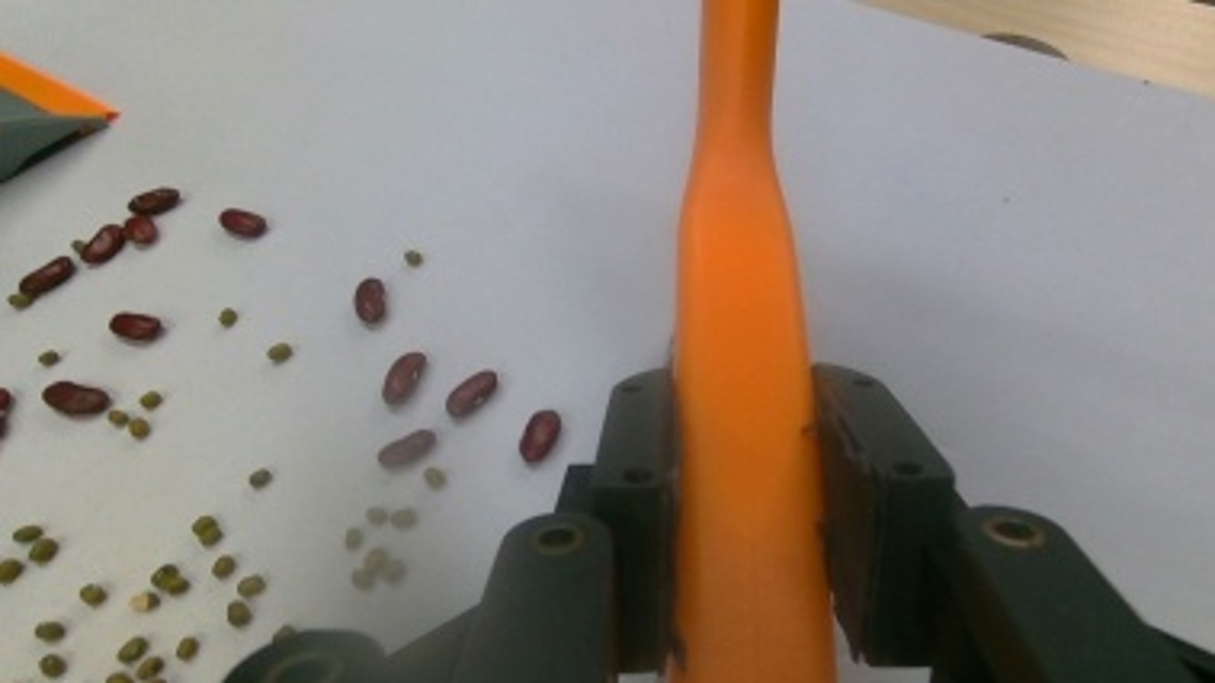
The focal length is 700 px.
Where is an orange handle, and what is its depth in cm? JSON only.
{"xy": [751, 668], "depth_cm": 7.5}
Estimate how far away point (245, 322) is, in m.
0.208
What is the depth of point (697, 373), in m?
0.090
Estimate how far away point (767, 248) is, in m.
0.096
